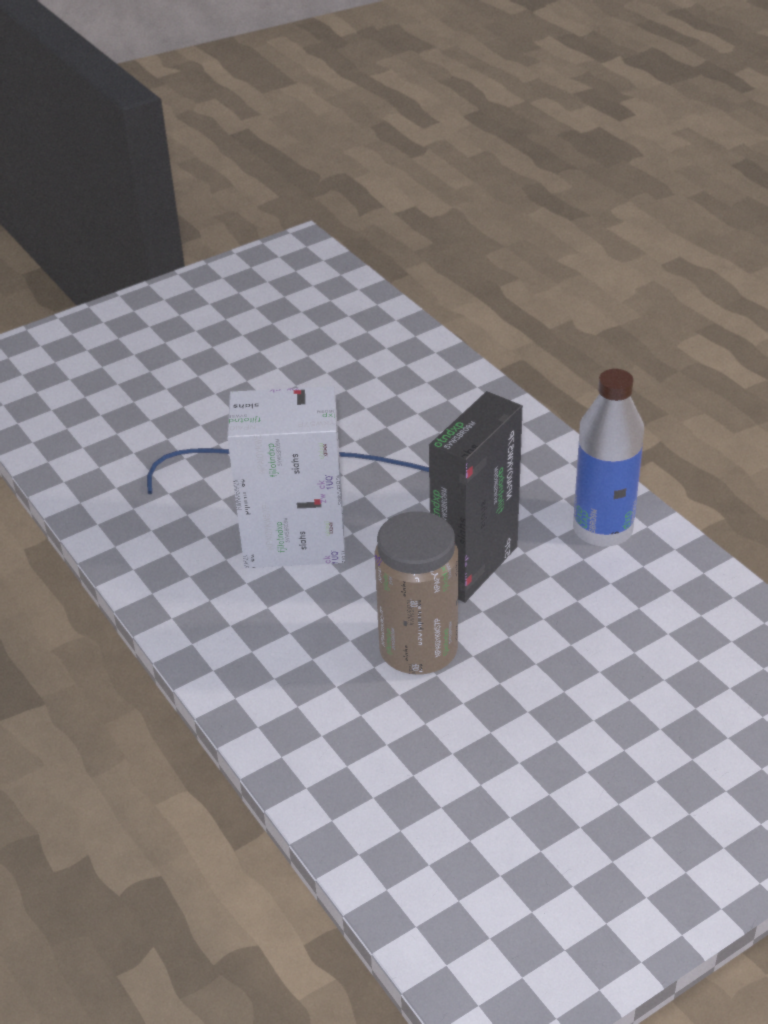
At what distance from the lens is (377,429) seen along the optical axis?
1.552m

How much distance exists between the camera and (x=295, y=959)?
71.06 inches

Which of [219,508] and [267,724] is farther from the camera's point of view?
[219,508]

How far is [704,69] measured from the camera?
3551mm

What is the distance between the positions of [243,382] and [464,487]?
43.4 centimetres

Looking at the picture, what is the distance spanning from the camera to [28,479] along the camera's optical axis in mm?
1509

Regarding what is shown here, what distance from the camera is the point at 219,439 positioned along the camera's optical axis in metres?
1.548

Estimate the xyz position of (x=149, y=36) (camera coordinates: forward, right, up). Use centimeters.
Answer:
(367.5, -57.7, 117.0)

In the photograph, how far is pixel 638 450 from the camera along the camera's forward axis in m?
1.345

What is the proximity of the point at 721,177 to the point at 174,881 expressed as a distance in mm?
1995

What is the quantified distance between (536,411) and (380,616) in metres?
0.390

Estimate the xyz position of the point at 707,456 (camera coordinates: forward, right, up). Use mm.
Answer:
(2485, 538, 92)

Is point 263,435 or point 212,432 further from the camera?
point 212,432

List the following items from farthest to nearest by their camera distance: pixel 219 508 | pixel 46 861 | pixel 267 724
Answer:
pixel 46 861, pixel 219 508, pixel 267 724

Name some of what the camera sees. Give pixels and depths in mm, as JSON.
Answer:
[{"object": "box", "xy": [287, 476], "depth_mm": 1329}]

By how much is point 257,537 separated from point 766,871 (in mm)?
535

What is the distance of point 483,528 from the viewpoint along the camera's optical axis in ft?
4.359

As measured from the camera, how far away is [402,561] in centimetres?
120.6
